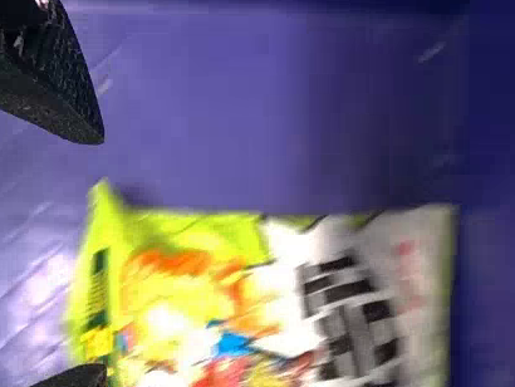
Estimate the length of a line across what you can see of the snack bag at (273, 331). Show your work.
Actual size ≈ 23.9 cm
Endpoints: (66, 317), (449, 344)
Size in the image = sqrt((449 - 66)^2 + (344 - 317)^2) = 384 px
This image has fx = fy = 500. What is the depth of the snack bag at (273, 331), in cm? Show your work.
Distance = focal length * actual size / size in the image = 500 * 23.9 / 384 = 31.1 cm
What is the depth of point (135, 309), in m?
0.285
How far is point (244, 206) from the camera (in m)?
0.333
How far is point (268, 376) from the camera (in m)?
0.281
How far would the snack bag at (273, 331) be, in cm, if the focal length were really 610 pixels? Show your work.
Distance = focal length * actual size / size in the image = 610 * 23.9 / 384 = 38.0 cm
